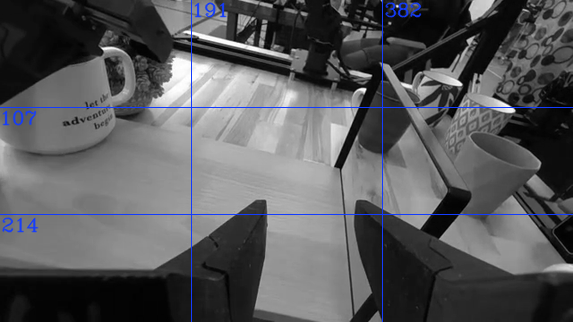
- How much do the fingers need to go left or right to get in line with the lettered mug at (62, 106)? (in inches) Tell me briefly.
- From here, 8.5 inches left.
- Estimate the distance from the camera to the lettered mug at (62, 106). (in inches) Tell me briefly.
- The lettered mug at (62, 106) sits about 10.2 inches away.
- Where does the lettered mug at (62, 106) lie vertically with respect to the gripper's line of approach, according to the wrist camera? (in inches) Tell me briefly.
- It's 0.6 inches up.
